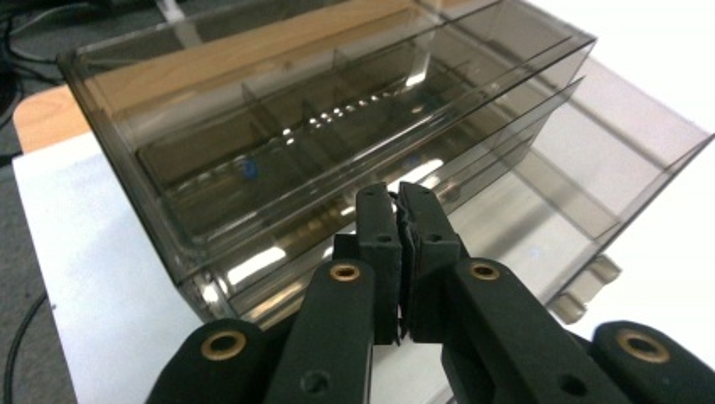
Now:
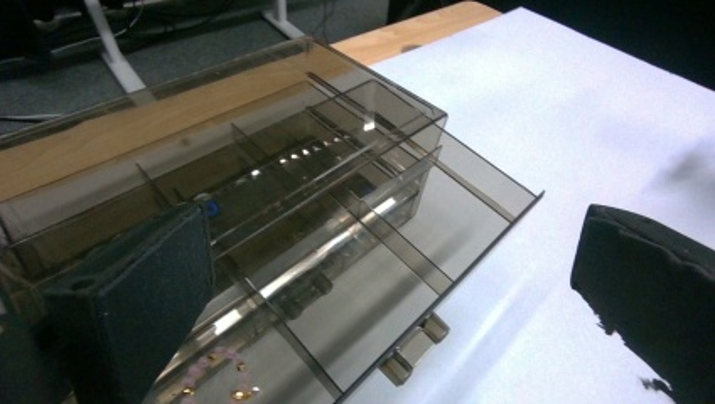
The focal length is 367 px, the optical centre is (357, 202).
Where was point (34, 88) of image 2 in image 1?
[94, 34]
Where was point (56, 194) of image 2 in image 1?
[167, 107]
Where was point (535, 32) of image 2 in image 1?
out of view
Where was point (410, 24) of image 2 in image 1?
out of view
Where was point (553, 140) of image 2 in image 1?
[669, 95]
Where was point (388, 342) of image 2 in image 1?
hidden
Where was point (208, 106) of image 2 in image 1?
[315, 26]
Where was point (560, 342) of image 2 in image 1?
[688, 309]
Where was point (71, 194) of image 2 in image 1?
[180, 109]
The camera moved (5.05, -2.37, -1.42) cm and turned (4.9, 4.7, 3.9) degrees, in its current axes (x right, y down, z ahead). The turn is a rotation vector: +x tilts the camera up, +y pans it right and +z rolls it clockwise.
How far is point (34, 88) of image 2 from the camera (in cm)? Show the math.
In image 1: (94, 34)
Lens distortion: small
With the camera's turn undone = (94, 34) rotated by (-4.9, -4.7, -3.9) degrees = (45, 81)
Disparity in x = 45 − 34 = 11 px
Pixels from centre = 45 − 357 = -312 px
Depth = (focal length × move right − pixels from centre × move ahead) ÷ disparity = (367 × 5.05 − (-312) × (-1.42)) ÷ 11 = (1853.35 − 443.04) ÷ 11 = 1410.31 ÷ 11 = 128.2 cm
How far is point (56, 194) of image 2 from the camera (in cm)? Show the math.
In image 1: (167, 107)
Lens distortion: small
With the camera's turn undone = (167, 107) rotated by (-4.9, -4.7, -3.9) degrees = (126, 151)
Disparity in x = 126 − 56 = 70 px
Pixels from centre = 126 − 357 = -231 px
Depth = (focal length × move right − pixels from centre × move ahead) ÷ disparity = (367 × 5.05 − (-231) × (-1.42)) ÷ 70 = (1853.35 − 328.02) ÷ 70 = 1525.33 ÷ 70 = 21.8 cm
